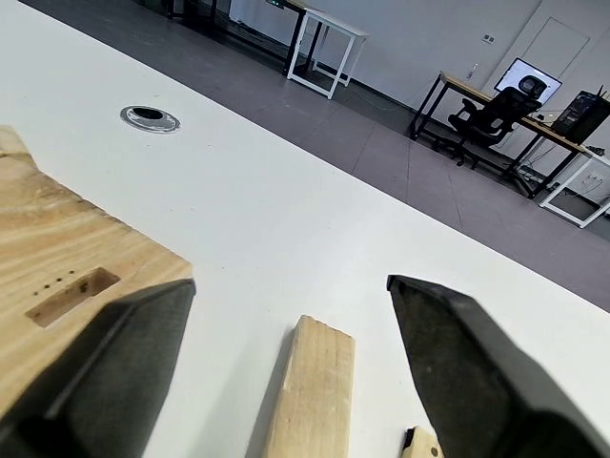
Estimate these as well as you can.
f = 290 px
- Depth of the point at x=300, y=266 from the viewer? Roughly is fine.
- 10 inches
- Does the point at x=388, y=284 lie farther from the camera than the point at x=125, y=135?
- no
- Give me the depth of the point at x=107, y=226. Roughly is fine.
- 6 inches
- Say which is more distant from the camera: the point at x=71, y=94 or the point at x=213, y=268.
- the point at x=71, y=94
- What is the distance between the camera and the point at x=399, y=241? Roughly is fine.
- 13 inches
- how far the point at x=399, y=241 from the point at x=388, y=284
Roughly is fine.
- 9 inches
